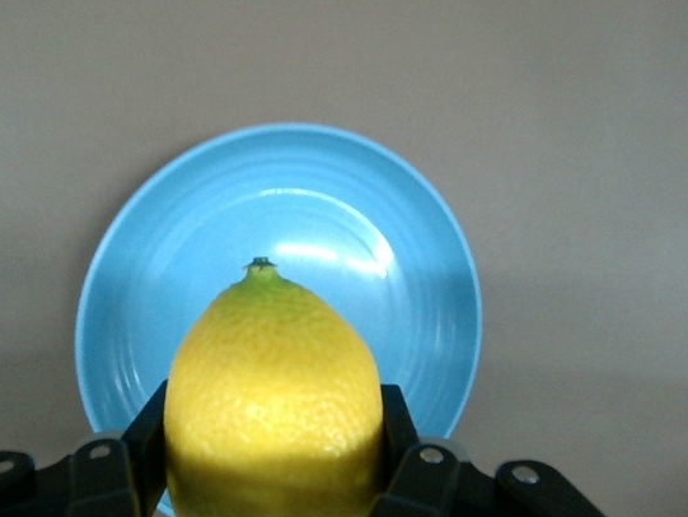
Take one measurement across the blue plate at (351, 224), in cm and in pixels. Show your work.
Physical size ≈ 18.9 cm
Edges: (86, 275), (477, 281)
Size in the image = √((477 - 86)² + (281 - 275)²) = 391 px
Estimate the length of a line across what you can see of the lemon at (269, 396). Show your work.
Physical size ≈ 5.5 cm
Edges: (167, 396), (379, 396)
Size in the image = 379 - 167 = 212 px
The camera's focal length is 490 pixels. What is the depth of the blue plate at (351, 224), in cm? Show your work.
Distance from the camera = focal length · physical size / size in the image = 490 · 18.9 / 391 = 23.7 cm
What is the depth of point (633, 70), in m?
0.331
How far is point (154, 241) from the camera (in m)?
0.224
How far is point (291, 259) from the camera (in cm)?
25.1
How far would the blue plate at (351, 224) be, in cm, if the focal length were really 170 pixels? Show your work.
Distance from the camera = focal length · physical size / size in the image = 170 · 18.9 / 391 = 8.2 cm
